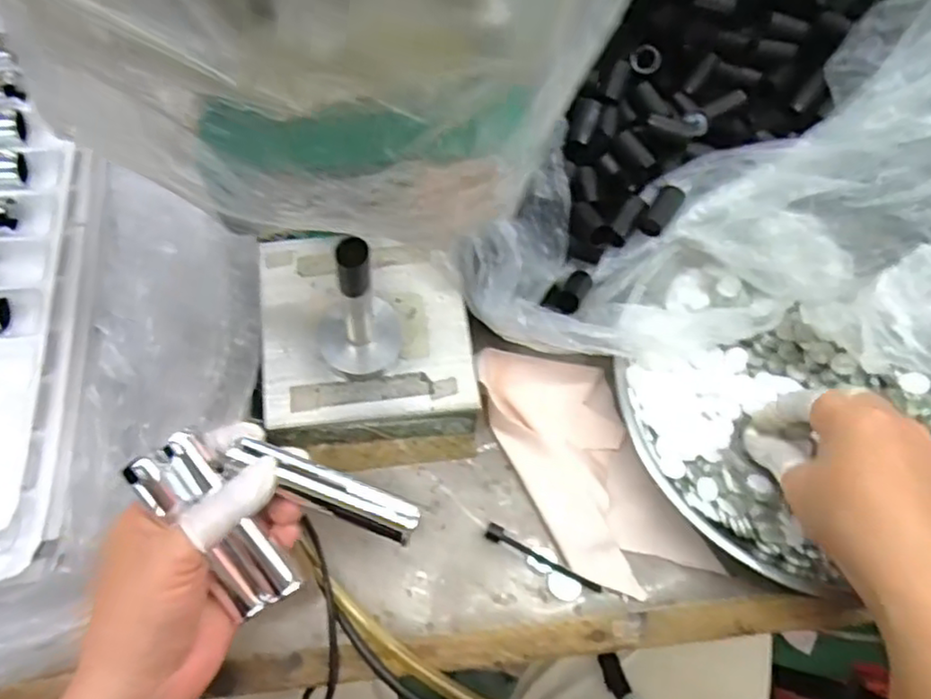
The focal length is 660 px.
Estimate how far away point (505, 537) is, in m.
0.38
